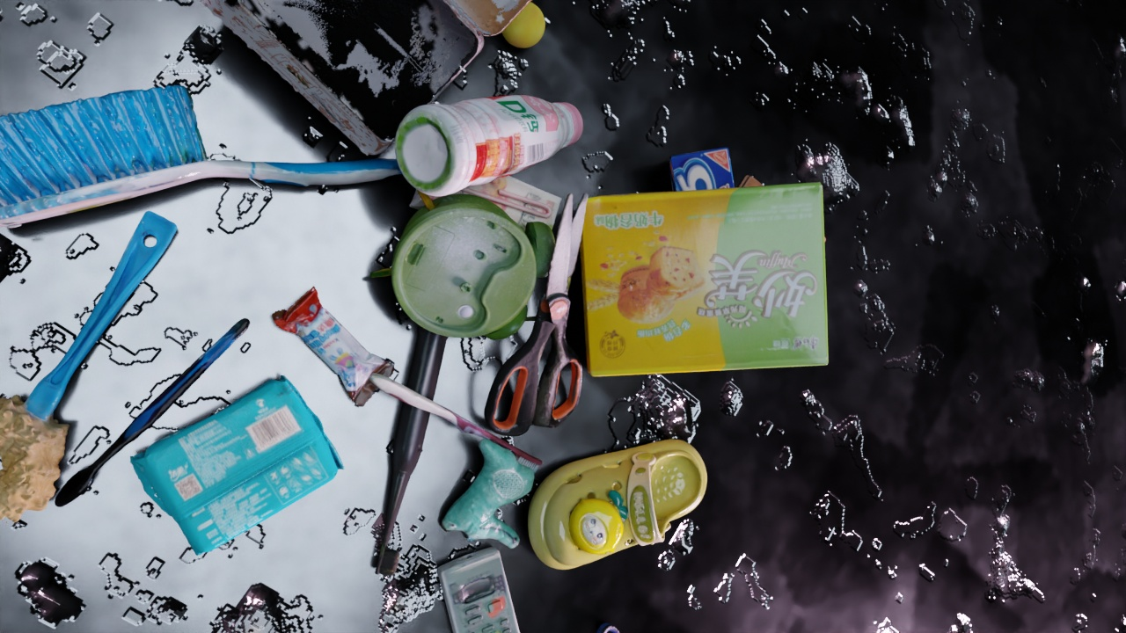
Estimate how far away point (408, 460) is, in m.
0.671
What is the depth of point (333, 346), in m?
0.650
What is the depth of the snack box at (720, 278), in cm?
71.5
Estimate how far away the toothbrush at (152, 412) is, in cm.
62.0
